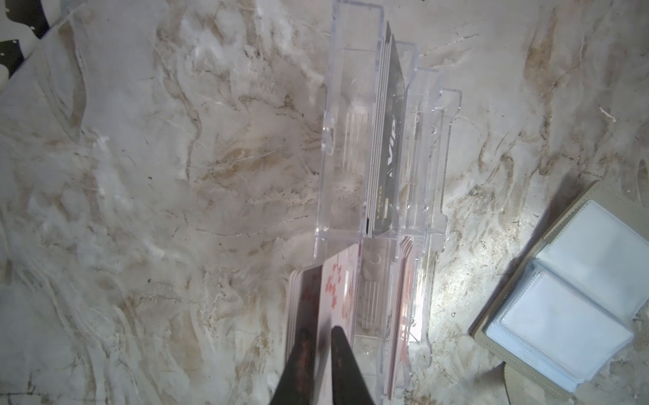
(1) How far off is the spot at (264,384) from whoever took this picture?
Solution: ~0.211 metres
(2) Estimate the distance that separates the spot at (264,384) and the spot at (182,17).
Solution: ~0.310 metres
(3) How much is the distance from the spot at (425,50) to the spot at (177,150)?
Solution: ~0.224 metres
(4) Tell me if the spot at (295,284) is farther away than the spot at (177,150). Write 1 for yes and 0 for no.
Solution: 0
